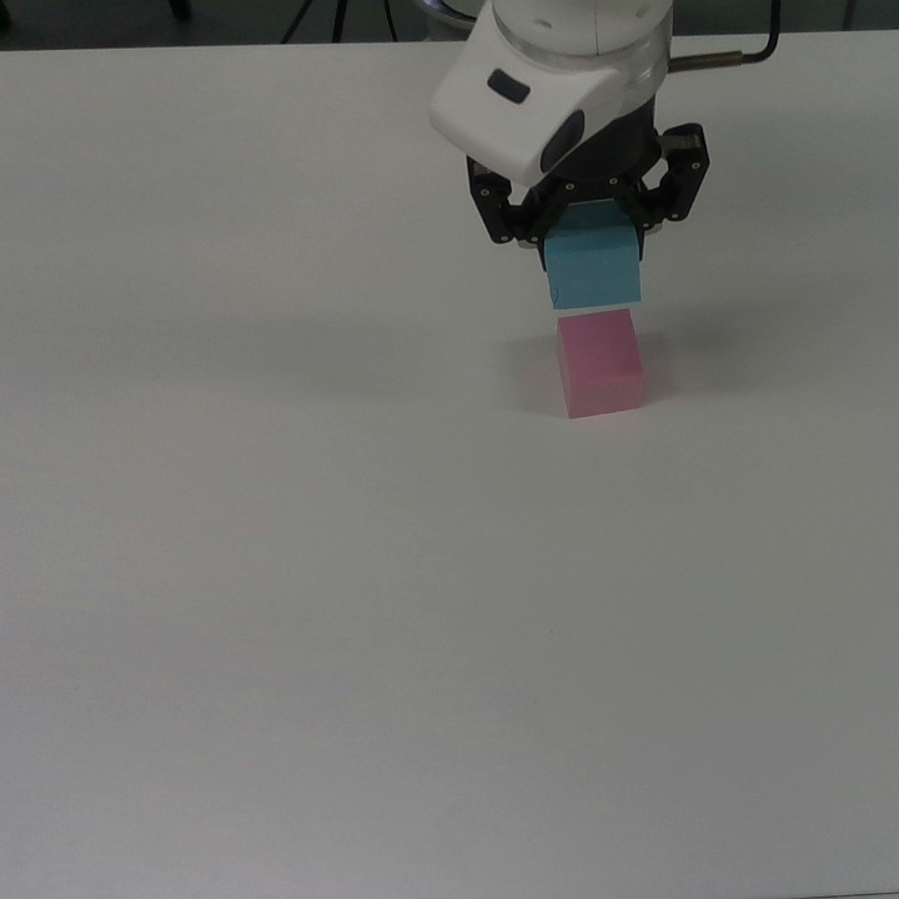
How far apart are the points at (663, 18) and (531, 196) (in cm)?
18.0
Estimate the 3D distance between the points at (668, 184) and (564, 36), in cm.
19.7
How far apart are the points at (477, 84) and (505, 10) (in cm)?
3.5
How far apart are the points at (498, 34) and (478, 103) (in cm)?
3.5
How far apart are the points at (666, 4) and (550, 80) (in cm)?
6.4
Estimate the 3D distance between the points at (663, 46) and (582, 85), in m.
0.050
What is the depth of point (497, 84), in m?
0.521
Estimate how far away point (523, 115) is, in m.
0.515
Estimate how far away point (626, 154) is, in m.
0.591
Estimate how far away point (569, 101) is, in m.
0.514
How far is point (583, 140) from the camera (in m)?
0.572
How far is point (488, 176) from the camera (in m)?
0.634
